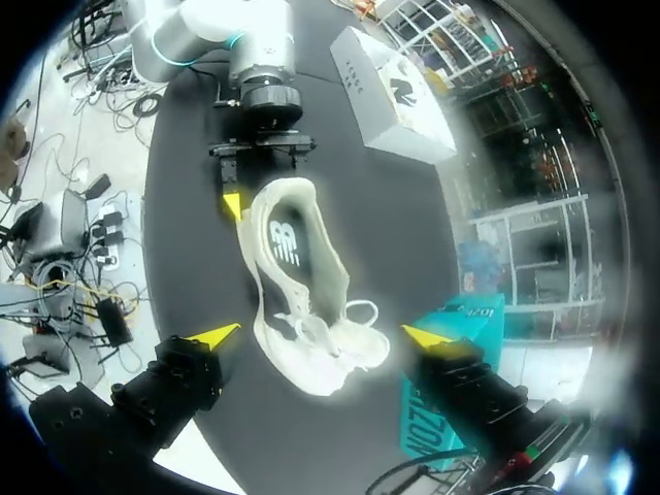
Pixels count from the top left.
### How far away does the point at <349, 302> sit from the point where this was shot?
348 mm

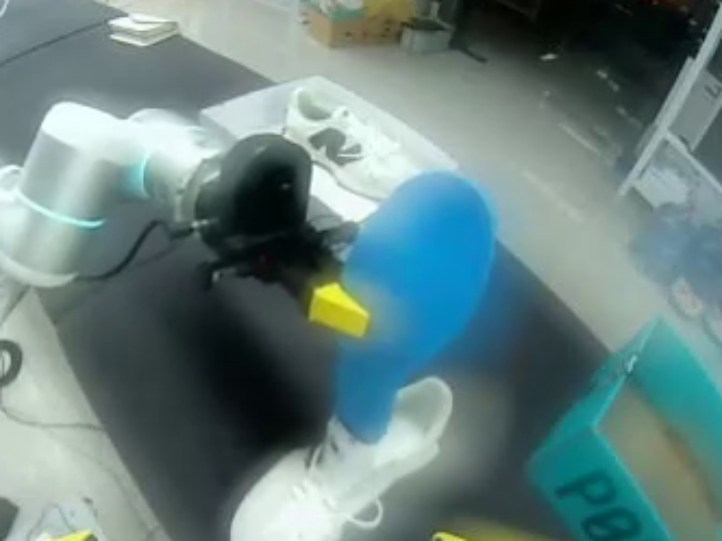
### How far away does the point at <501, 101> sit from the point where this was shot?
3058 mm

